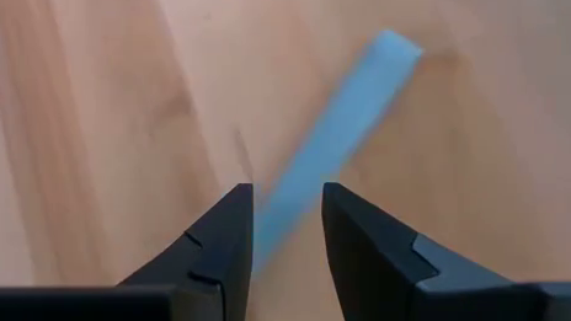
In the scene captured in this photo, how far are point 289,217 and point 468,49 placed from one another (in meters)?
0.078

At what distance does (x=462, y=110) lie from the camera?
5.00 inches

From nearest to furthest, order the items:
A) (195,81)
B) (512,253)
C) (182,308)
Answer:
(182,308) → (512,253) → (195,81)

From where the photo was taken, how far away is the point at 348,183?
12.8cm

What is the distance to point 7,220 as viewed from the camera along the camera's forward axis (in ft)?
0.464

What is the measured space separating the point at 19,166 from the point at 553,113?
0.182 metres

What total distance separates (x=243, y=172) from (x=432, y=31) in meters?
0.078

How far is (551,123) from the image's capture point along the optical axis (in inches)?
4.85

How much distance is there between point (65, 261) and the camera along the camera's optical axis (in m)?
0.136

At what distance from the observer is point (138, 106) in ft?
0.465

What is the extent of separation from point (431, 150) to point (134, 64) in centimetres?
10.8

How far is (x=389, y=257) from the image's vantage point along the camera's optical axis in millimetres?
70

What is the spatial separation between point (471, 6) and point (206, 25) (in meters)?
0.091

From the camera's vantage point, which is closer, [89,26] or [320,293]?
[320,293]

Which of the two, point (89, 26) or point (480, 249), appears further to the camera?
point (89, 26)

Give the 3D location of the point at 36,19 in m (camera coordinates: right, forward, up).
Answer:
(-0.102, 0.154, 0.058)

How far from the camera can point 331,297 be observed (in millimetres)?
123

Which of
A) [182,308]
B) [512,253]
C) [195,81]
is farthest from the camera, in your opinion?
[195,81]

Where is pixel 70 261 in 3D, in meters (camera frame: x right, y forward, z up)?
(-0.074, 0.136, -0.035)

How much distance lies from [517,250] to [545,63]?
0.058 m

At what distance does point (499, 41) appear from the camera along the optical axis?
129mm

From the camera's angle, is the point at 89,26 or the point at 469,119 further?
the point at 89,26

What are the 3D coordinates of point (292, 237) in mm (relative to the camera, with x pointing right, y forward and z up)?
(2, 127, -24)
